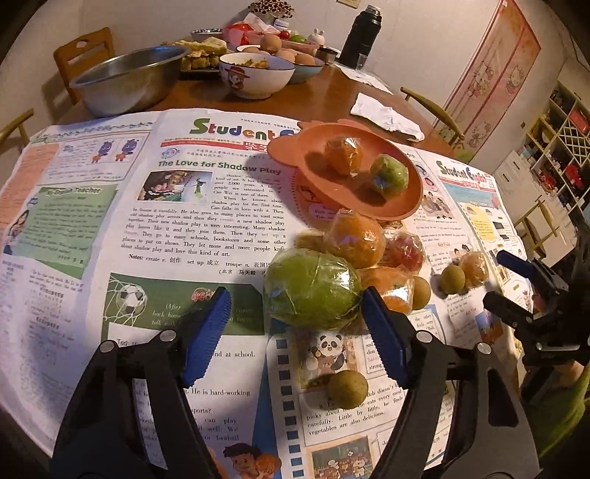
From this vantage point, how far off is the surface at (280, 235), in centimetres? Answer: 16.3
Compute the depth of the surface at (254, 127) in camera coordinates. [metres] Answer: 0.231
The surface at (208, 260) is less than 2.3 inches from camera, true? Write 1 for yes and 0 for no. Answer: 0
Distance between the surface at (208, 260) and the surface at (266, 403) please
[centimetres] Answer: 9.4
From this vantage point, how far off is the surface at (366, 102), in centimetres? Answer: 40.6
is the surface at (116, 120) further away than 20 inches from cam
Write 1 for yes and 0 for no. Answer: 0
